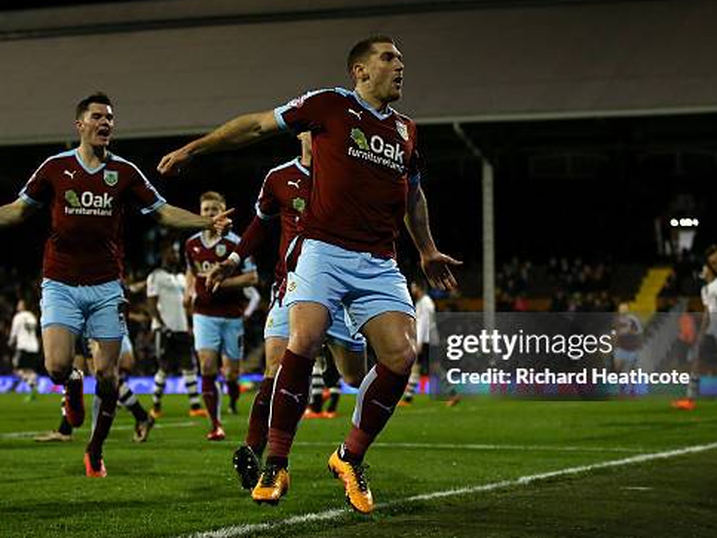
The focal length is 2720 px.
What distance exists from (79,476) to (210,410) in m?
7.77

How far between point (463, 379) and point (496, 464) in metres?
26.7

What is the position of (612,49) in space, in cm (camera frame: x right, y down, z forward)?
(547, -472, 5853)

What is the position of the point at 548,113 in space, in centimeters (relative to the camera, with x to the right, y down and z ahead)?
(376, -307, 5375)

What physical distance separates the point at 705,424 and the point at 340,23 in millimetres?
38695

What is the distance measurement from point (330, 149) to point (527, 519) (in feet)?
7.20

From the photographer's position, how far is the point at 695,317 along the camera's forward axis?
50.0 m

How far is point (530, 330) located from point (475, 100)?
6.85 metres

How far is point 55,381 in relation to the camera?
1900 centimetres

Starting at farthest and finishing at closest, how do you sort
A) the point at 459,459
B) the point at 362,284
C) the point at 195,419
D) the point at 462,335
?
the point at 462,335 → the point at 195,419 → the point at 459,459 → the point at 362,284

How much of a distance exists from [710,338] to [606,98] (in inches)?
510

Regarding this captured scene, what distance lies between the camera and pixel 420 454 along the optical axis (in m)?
22.6

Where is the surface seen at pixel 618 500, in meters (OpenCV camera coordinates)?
(1.50, 1.33, 15.72)

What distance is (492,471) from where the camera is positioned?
64.1 ft

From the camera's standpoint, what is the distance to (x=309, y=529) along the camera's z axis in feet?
43.1

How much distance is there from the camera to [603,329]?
50.0 m

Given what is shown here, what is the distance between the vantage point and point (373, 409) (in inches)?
553

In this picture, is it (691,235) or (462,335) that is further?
(691,235)

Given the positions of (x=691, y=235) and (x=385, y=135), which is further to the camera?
(x=691, y=235)

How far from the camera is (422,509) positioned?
585 inches

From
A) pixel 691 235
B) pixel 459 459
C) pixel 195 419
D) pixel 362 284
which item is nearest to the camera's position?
pixel 362 284

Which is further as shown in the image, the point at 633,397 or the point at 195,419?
the point at 633,397

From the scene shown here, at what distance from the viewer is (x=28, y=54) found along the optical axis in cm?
7213
